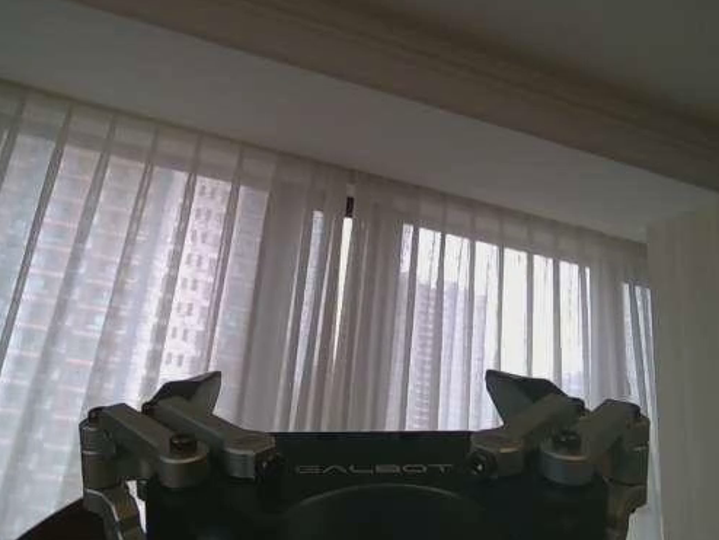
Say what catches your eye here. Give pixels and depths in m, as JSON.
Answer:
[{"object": "white curtains", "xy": [296, 316], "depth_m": 2.505}]

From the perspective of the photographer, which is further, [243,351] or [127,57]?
[243,351]

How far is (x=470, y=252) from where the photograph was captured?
2924 mm

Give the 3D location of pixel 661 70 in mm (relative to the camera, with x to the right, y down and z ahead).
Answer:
(1041, -691, 2015)

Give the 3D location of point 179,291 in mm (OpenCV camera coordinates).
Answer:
(-742, 88, 2336)

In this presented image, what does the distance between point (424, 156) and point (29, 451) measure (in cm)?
185.7

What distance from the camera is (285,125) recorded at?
2.21 metres

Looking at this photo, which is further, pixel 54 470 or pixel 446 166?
pixel 446 166

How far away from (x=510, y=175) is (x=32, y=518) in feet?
7.29

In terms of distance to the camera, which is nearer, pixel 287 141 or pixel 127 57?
pixel 127 57

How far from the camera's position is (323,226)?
8.718 feet

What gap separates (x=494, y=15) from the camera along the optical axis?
181.4cm

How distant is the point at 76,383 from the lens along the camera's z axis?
2122 millimetres

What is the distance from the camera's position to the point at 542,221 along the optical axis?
312.4cm

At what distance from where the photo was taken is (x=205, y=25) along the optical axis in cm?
168.8

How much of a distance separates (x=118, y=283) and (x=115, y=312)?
0.12 metres

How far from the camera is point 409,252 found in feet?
9.20

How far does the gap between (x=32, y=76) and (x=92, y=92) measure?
0.697 ft
